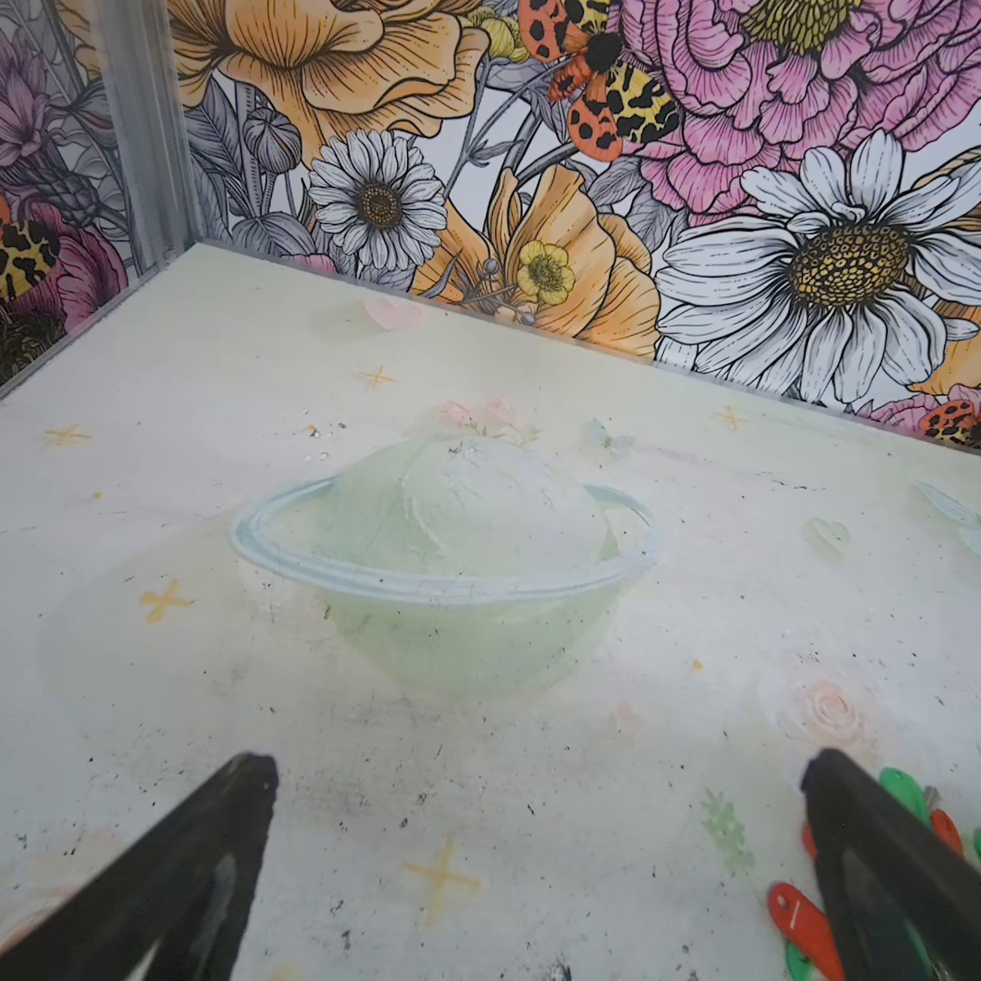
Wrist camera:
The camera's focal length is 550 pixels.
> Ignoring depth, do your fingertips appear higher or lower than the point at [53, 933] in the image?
In the image, the fingertips appear higher than the point at [53, 933].
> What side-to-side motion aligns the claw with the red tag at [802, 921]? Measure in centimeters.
That's 12.1 centimeters to the right.
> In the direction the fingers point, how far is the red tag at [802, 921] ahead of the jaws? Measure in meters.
Still 0.075 meters.
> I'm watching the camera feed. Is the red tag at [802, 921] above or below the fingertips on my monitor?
In the image, the red tag at [802, 921] is below the fingertips.
